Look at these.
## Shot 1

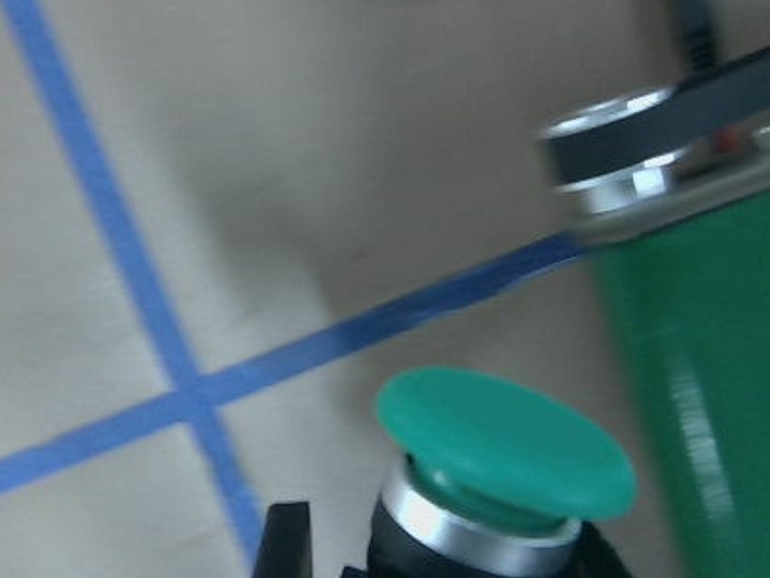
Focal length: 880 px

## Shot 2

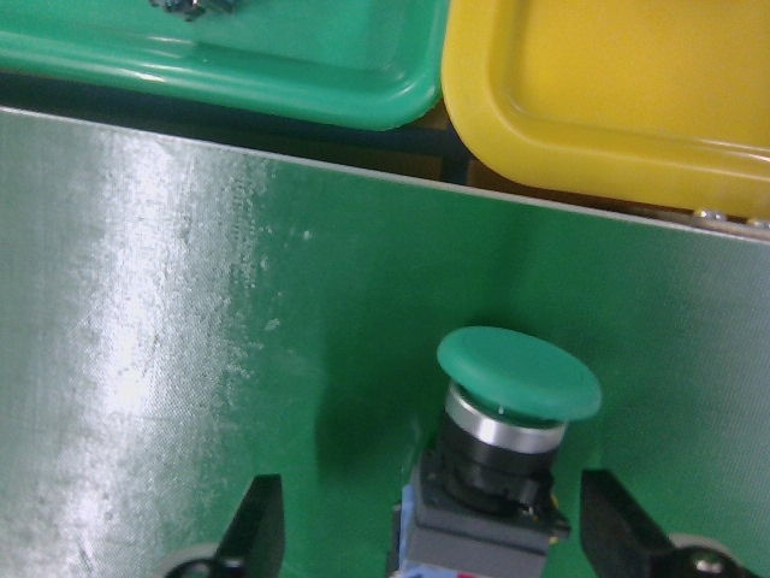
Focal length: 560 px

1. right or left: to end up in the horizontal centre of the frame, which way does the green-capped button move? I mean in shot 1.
left
